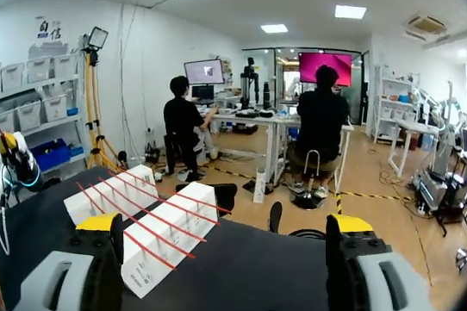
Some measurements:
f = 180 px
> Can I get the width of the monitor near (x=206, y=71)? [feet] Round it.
1 foot
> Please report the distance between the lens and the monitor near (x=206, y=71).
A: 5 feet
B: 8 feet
B
